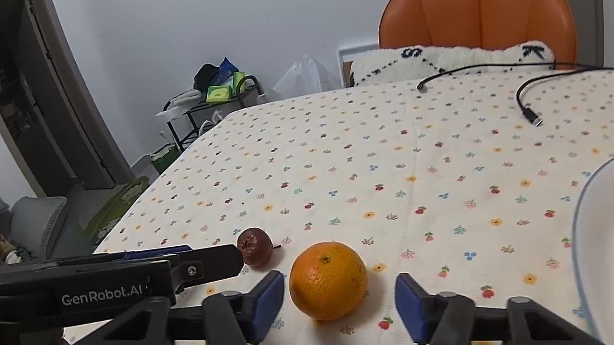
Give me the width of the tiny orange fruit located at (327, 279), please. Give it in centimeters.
About 4.1 centimeters.
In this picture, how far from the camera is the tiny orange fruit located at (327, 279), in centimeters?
About 16.1 centimeters.
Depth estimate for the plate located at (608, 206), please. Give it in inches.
About 5.7 inches.
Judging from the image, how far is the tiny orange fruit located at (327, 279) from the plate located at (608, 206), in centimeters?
About 16.2 centimeters.
